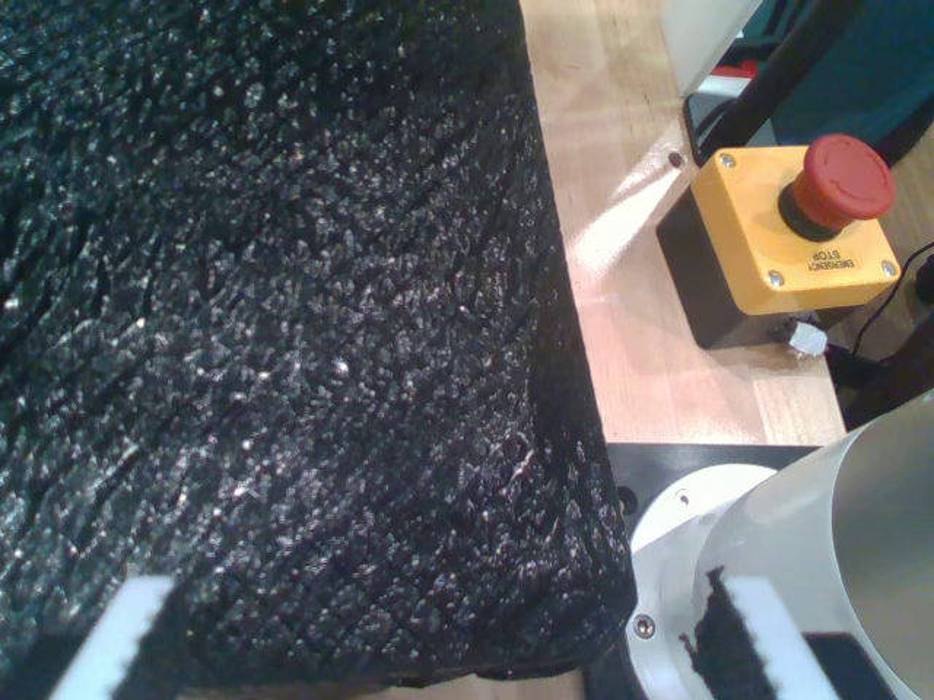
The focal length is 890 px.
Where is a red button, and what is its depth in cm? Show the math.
Position in the image: (844, 183)
Endpoints: (807, 150), (875, 218)
Apparent size = √((875 − 807)² + (218 − 150)²) = 96 px
Real size ≈ 3.7 cm
Distance = focal length × real size / apparent size = 890 × 3.7 / 96 = 34.3 cm
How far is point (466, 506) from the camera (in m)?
0.241
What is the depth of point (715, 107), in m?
0.462
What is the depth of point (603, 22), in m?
0.481
